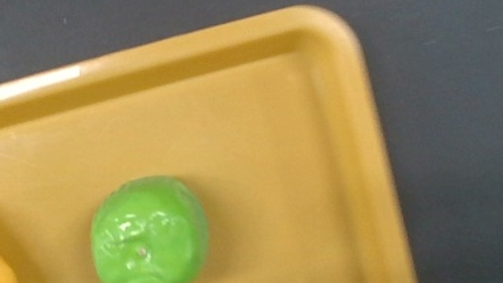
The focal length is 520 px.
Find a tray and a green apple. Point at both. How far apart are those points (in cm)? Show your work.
Tray: pixel (252, 108), depth: about 33.8 cm
Green apple: pixel (150, 225), depth: about 27.8 cm
Difference across the image: about 9.3 cm
Depth difference = 33.8 - 27.8 = 6.0 cm
Straight-line distance = sqrt(difference across the image^2 + depth difference^2) = sqrt(9.3^2 + 6.0^2) = 11.1 cm
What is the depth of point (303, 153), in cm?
33.9
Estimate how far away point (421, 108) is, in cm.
34.1
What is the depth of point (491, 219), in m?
0.344
